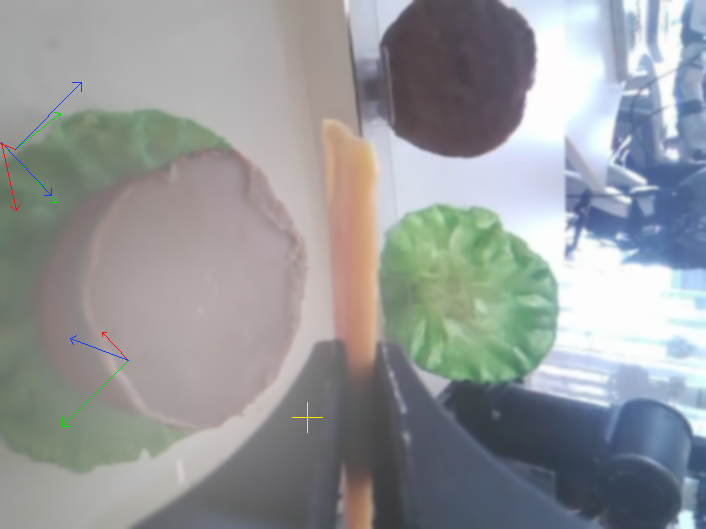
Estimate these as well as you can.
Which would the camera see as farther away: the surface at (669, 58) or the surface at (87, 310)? surface at (669, 58)
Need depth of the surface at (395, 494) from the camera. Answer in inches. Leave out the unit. 3.0
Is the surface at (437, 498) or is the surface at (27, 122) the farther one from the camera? surface at (27, 122)
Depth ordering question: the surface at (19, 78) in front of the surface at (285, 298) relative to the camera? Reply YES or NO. YES.
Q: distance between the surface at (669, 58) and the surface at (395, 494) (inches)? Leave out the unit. 68.6
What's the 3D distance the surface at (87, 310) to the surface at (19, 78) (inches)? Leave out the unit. 3.2
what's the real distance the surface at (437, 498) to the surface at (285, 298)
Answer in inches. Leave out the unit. 5.8
